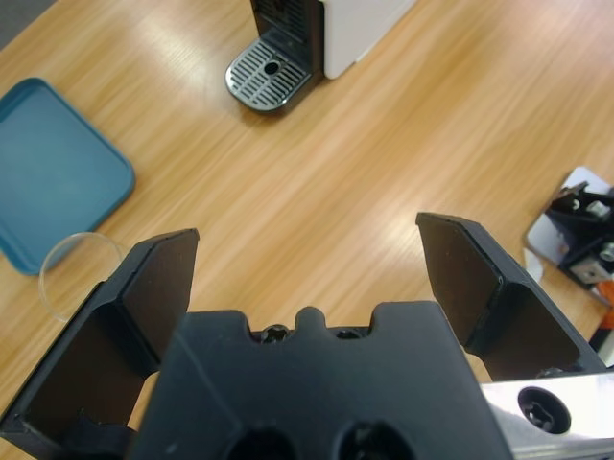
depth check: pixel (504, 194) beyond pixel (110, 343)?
Yes
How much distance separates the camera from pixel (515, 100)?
I'd say 324 mm.
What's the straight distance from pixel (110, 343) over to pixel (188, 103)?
Just about 347 mm.
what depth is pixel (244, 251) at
It's roughly 304 mm from the lens.
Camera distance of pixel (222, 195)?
Roughly 318 mm from the viewpoint.
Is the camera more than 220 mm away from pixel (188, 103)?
Yes
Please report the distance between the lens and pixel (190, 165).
Somewhere near 327 mm.
